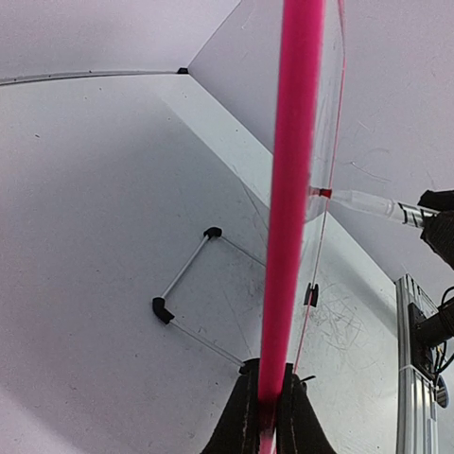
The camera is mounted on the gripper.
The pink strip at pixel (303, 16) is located 10 centimetres from the end effector's fingertips.
